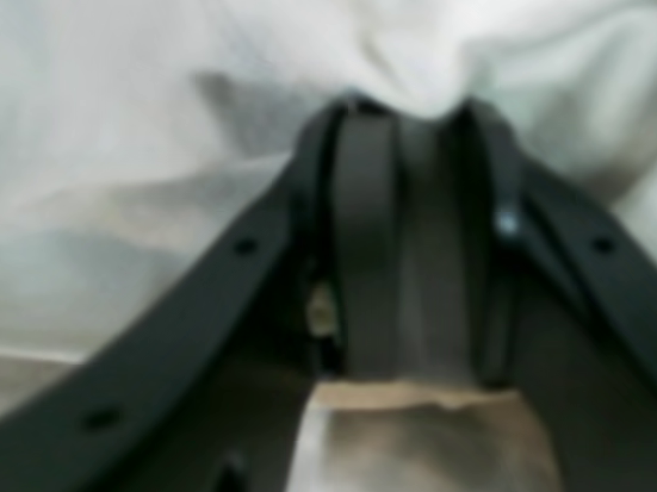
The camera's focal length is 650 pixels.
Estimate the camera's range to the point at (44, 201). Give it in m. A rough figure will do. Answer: 0.13 m
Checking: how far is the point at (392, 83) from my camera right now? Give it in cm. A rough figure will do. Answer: 11 cm
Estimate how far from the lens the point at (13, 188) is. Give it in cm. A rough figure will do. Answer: 13 cm
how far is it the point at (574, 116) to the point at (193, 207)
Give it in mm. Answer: 70 mm
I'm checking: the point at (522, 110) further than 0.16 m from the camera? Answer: no
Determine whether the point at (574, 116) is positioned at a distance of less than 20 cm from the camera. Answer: yes
